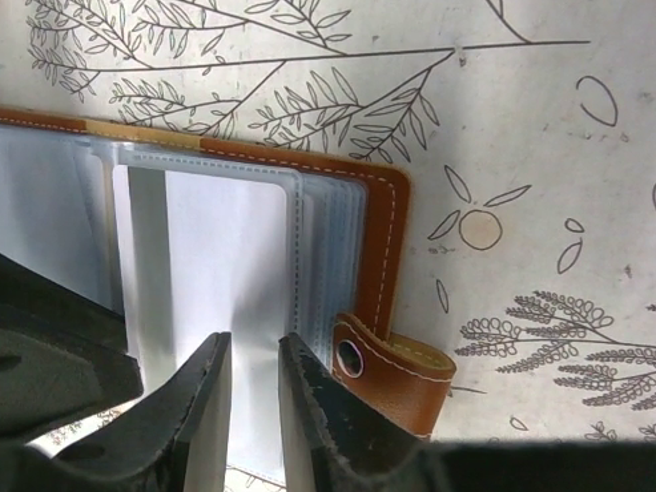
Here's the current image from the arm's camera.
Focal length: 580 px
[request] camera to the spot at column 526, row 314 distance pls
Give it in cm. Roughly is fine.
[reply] 13 cm or so.
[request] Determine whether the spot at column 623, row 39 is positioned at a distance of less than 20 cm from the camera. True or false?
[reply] true
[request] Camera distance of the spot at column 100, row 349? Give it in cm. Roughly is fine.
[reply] About 15 cm.
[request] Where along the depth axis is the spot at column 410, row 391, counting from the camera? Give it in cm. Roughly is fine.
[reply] Roughly 14 cm from the viewpoint.
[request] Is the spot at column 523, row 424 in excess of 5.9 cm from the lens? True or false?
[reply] true
